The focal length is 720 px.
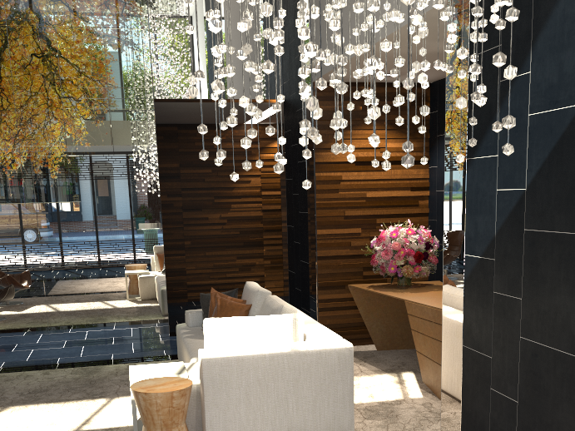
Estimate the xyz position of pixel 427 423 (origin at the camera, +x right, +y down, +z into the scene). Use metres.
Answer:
(1.03, 1.51, 5.08)

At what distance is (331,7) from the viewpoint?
3202mm

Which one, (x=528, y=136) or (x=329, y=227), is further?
(x=329, y=227)

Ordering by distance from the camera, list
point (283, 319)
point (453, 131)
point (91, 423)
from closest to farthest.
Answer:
point (453, 131) → point (283, 319) → point (91, 423)

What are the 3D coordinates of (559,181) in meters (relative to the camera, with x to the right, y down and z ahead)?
(1.26, -0.15, 3.39)

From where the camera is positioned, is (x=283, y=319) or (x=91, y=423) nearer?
(x=283, y=319)

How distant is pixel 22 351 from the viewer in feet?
26.7

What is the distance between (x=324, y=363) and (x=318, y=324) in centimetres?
85

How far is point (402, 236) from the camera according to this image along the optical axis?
694 cm

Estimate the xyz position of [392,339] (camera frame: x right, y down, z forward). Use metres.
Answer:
(1.13, 1.33, 7.59)

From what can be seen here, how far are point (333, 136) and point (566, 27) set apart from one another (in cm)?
445

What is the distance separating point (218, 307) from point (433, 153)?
9.76ft

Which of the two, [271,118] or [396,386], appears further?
[271,118]

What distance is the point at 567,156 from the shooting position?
333 centimetres

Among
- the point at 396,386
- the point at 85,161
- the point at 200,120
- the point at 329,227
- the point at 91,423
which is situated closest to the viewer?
the point at 91,423

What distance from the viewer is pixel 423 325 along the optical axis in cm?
607

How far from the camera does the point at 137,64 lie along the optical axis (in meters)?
7.76

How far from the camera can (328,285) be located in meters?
7.75

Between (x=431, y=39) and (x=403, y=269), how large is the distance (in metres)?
2.16

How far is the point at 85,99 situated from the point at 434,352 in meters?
4.36

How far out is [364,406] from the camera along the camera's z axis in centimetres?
555

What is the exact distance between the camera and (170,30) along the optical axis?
8.73 meters

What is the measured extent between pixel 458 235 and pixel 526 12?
131 centimetres
